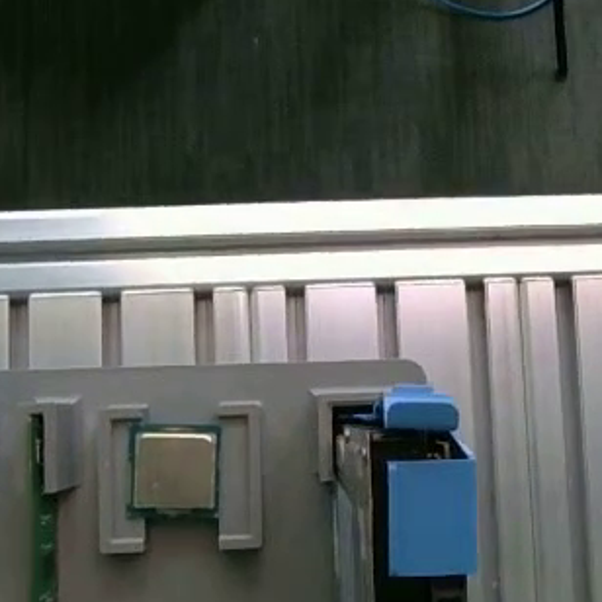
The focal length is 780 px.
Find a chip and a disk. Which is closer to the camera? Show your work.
Chip: at (172, 473), depth ≈ 30.6 cm
Disk: at (401, 491), depth ≈ 17.3 cm
Compare the depths: 17.3 < 30.6
Closer: disk
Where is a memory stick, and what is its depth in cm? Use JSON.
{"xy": [42, 591], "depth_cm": 29.5}
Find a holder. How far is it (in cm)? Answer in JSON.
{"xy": [239, 511], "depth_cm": 31.1}
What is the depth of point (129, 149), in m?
1.139
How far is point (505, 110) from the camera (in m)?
1.191
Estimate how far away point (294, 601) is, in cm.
31.7
